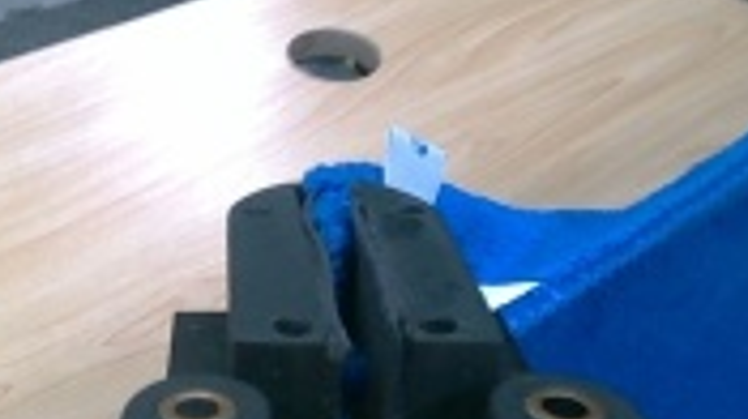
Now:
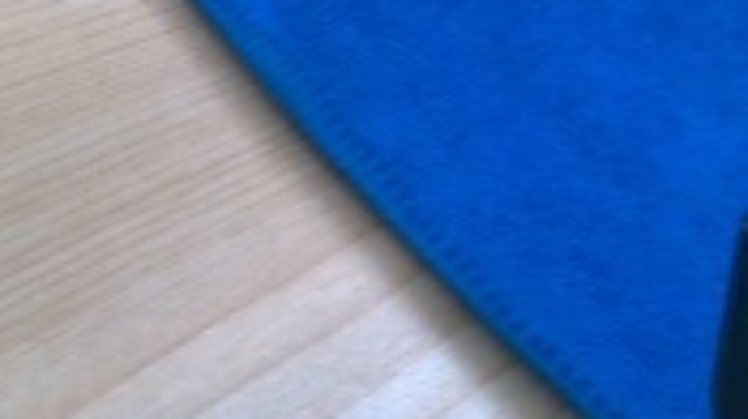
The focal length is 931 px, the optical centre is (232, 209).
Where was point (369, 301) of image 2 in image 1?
out of view
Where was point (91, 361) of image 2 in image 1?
out of view
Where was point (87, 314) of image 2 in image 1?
out of view
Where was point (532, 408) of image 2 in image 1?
out of view
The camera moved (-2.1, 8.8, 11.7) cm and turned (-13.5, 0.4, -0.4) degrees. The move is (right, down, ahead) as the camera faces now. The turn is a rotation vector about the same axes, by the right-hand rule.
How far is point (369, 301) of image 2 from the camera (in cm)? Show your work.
Same point in image 1: out of view, so can't triangulate
Depth ≈ 14.4 cm
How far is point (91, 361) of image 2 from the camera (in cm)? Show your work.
Same point in image 1: out of view, so can't triangulate
Depth ≈ 13.6 cm
